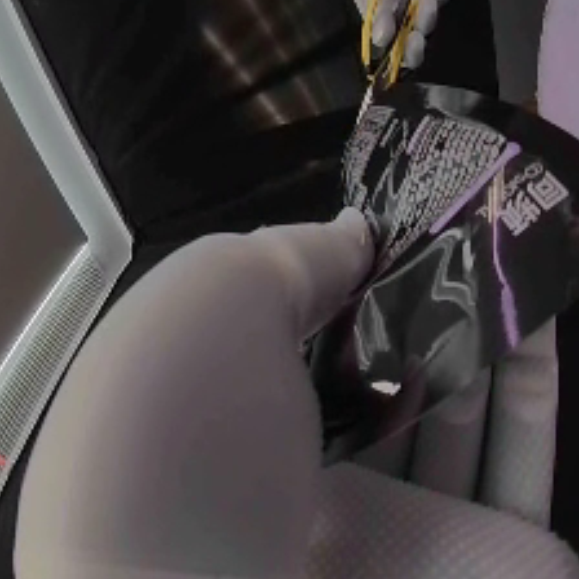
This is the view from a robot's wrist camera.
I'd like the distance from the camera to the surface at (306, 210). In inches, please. 51 inches
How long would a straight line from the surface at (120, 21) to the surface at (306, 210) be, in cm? 97 centimetres
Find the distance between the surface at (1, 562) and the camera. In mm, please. 717 millimetres
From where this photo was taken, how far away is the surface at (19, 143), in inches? 44 inches
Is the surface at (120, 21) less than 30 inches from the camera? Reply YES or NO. NO
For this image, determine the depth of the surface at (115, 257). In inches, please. 62 inches
